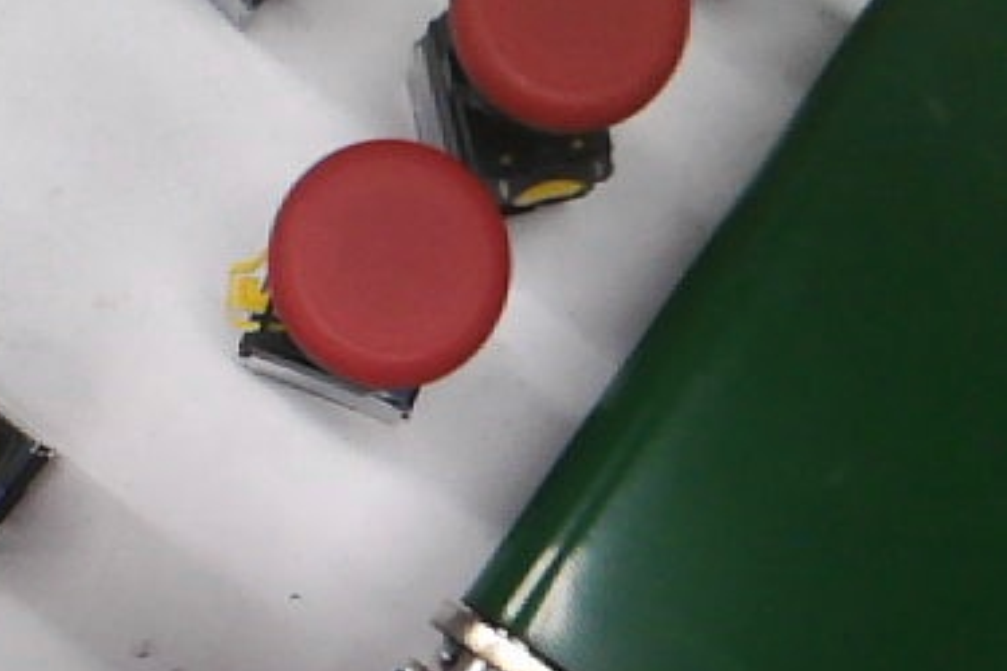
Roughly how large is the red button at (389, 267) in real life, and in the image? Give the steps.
True size: about 3.8 cm
Edge pixels: (389, 140), (389, 387)
Apparent size = 387 - 140 = 247 px
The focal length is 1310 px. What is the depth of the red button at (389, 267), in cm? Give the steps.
Distance = focal length * true size / apparent size = 1310 * 3.8 / 247 = 20.2 cm
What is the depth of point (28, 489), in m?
0.269
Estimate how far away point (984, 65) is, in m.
0.216
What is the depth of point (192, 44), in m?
0.278
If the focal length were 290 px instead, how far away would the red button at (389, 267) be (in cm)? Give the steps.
Distance = focal length * true size / apparent size = 290 * 3.8 / 247 = 4.5 cm
